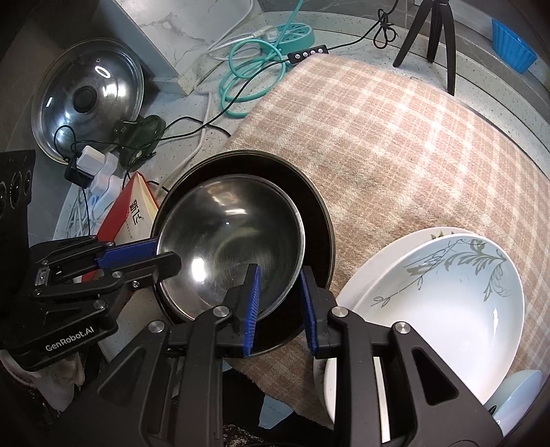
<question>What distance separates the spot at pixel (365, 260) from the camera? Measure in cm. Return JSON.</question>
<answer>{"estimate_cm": 16.7}</answer>
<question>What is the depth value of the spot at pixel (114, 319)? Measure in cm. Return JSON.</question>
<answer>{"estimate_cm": 7.6}</answer>
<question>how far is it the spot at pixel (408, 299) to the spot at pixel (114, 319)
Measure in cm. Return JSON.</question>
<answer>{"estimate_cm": 18.8}</answer>
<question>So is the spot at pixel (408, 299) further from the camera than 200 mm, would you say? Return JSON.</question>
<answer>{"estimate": false}</answer>
